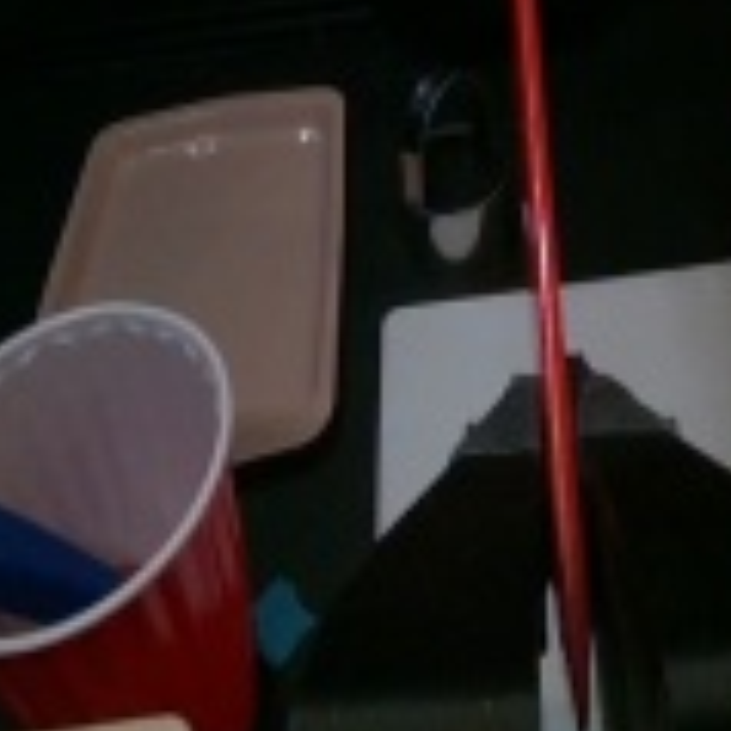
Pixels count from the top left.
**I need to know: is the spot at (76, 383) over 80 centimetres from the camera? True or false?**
False.

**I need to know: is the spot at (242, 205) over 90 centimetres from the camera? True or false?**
False.

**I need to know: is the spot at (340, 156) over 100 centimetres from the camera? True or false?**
False.

